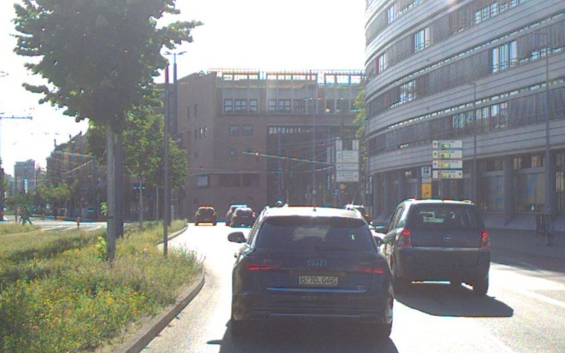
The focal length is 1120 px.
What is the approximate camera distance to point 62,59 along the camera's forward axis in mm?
17938

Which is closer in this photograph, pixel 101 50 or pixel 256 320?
pixel 256 320

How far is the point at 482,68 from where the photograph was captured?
6842 centimetres

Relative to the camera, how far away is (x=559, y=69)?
56.8m

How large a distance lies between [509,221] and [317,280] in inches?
2185

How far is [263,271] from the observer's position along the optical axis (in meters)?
11.6

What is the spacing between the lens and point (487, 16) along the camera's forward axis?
223 feet

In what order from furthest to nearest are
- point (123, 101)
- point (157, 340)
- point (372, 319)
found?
point (123, 101) > point (157, 340) > point (372, 319)

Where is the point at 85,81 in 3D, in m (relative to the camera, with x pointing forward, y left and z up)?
(17.90, 3.11, 1.43)

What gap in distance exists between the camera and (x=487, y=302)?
1885 centimetres

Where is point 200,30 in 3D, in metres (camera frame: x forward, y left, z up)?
(19.29, 1.40, 2.38)

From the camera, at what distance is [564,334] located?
1386 centimetres

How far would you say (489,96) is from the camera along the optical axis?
67.0 metres

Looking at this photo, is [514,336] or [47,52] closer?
[514,336]

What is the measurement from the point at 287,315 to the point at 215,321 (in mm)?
3555

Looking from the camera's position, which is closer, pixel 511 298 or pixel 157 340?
pixel 157 340

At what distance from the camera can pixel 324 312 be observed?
11.4m

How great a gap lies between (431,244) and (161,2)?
19.2 ft

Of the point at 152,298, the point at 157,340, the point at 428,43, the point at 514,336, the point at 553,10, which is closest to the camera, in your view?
the point at 157,340

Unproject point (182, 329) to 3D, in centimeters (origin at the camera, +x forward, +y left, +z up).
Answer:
(1391, 124, -181)

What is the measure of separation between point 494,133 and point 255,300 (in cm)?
5616

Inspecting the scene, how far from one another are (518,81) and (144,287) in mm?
49981

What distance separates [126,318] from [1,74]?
2754 cm
